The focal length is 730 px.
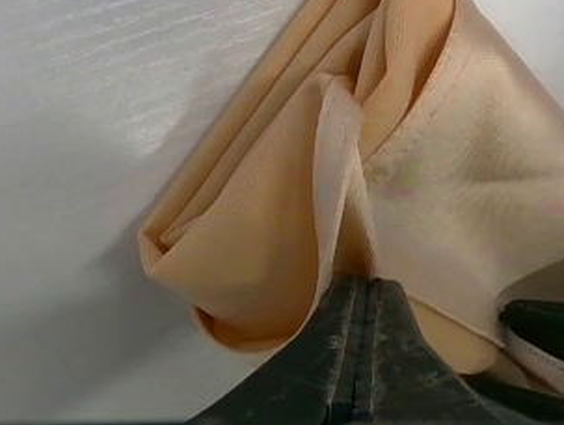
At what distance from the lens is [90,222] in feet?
0.474

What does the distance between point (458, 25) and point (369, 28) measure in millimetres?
20

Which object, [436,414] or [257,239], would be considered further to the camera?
[257,239]

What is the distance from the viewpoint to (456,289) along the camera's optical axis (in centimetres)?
18.4

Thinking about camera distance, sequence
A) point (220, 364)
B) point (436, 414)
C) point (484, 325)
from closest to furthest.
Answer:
point (436, 414) < point (220, 364) < point (484, 325)

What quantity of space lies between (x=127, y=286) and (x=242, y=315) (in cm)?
2.4

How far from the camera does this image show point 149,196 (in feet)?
0.488

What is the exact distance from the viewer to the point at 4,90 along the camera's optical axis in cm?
13.1

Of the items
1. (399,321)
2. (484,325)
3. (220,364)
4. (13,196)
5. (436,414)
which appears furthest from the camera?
(484,325)

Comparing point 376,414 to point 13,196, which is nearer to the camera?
point 376,414

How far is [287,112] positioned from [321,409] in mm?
77

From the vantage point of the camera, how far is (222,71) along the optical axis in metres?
0.148

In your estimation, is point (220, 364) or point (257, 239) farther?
point (220, 364)

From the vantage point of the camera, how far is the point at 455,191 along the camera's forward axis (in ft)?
0.561

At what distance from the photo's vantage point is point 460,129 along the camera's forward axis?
0.532ft

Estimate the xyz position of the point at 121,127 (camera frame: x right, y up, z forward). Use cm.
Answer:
(-2.9, 1.6, 14.2)

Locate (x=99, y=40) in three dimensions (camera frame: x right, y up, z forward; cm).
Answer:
(-3.2, 3.1, 13.6)

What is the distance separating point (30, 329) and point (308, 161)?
0.061m

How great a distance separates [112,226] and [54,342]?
25 mm

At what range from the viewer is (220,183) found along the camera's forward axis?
0.150 m

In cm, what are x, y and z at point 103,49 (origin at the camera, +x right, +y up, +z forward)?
(-3.1, 2.9, 13.7)

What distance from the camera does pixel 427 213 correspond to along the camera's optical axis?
171 mm

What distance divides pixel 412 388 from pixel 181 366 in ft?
0.283
